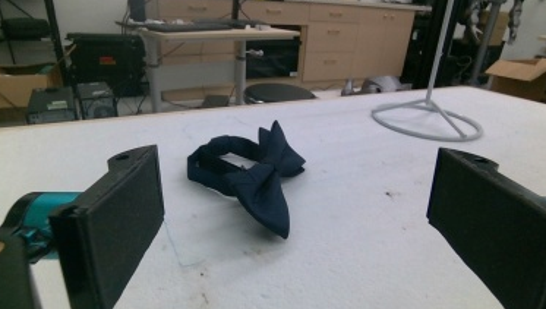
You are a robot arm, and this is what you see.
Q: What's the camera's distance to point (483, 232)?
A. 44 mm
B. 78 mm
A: B
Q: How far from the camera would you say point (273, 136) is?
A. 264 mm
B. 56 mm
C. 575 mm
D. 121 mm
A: A
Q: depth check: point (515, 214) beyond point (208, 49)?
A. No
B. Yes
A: A
